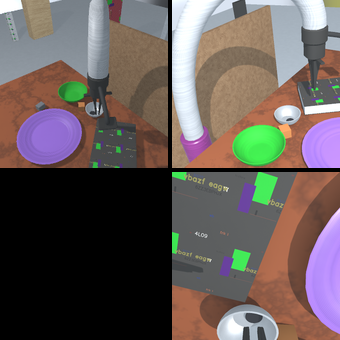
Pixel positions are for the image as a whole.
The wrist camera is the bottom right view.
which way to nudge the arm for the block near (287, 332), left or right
right

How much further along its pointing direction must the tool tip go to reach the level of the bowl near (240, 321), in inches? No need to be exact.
4 inches

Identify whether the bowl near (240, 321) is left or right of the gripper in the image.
left

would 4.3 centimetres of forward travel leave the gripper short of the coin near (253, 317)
yep

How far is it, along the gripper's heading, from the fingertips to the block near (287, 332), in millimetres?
84 millimetres

